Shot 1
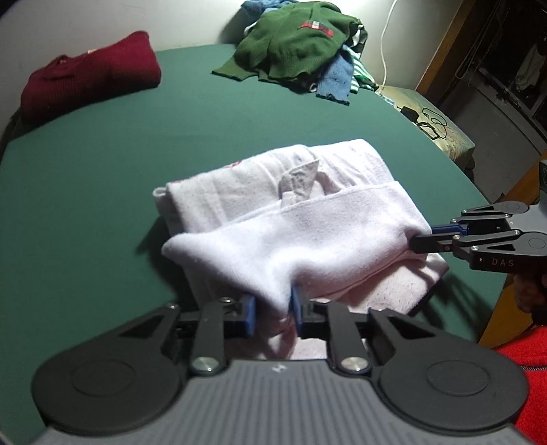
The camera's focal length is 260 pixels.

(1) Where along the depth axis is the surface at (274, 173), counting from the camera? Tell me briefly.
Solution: Somewhere near 20.9 cm.
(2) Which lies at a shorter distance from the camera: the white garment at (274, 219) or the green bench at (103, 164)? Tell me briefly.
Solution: Should be the white garment.
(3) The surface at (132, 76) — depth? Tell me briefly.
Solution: The depth is 30.8 cm.
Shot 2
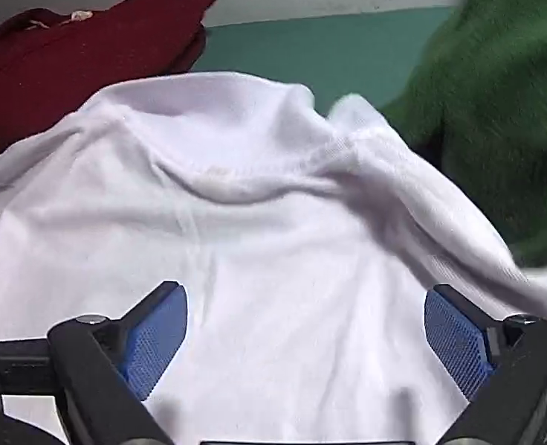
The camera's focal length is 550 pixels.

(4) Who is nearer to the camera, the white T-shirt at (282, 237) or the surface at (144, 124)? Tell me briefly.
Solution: The white T-shirt at (282, 237) is nearer.
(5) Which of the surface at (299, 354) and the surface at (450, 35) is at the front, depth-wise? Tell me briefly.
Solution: the surface at (299, 354)
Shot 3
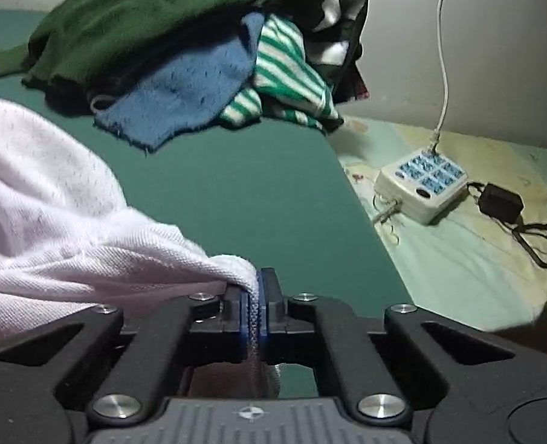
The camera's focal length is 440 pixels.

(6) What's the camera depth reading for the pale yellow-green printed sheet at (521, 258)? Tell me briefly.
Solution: I'd estimate 58.3 cm.
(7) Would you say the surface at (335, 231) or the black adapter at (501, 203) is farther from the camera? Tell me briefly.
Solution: The black adapter at (501, 203) is farther.
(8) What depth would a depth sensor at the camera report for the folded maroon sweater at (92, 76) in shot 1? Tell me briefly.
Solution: Maybe 26.1 cm.
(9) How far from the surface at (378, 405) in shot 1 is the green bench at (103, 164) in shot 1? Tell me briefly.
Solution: Best guess: 31.8 cm.
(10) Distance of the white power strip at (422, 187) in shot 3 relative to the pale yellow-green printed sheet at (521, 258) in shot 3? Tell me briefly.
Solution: That's roughly 18.7 cm.
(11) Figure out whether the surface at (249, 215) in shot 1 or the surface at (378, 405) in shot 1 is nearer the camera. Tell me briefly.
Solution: Should be the surface at (378, 405) in shot 1.
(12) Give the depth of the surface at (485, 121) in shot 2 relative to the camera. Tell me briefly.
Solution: Somewhere near 19.7 cm.
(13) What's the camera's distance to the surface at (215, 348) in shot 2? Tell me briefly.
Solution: I'd estimate 21.2 cm.
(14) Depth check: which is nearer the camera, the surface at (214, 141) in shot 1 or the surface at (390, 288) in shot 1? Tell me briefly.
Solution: The surface at (390, 288) in shot 1, I think.
